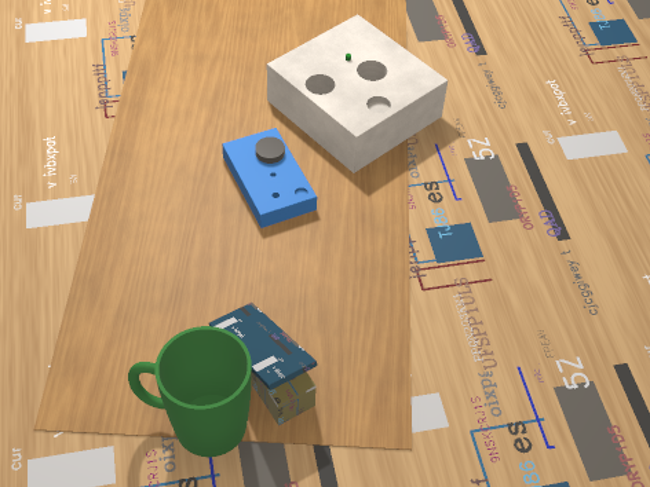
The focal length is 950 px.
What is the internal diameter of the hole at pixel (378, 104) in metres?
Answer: Approx. 0.028 metres.
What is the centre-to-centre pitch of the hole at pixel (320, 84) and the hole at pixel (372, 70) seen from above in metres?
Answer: Approx. 0.067 metres.
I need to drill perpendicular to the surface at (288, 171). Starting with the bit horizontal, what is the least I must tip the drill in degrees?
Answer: Approx. 90°.
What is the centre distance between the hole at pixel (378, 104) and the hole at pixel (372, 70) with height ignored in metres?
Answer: Approx. 0.058 metres.
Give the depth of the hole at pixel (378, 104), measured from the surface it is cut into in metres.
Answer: Approx. 0.009 metres.
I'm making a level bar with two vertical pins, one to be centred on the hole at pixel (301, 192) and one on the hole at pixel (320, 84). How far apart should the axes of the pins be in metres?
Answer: Approx. 0.137 metres.
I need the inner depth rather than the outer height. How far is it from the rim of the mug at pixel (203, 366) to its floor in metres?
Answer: Approx. 0.104 metres.
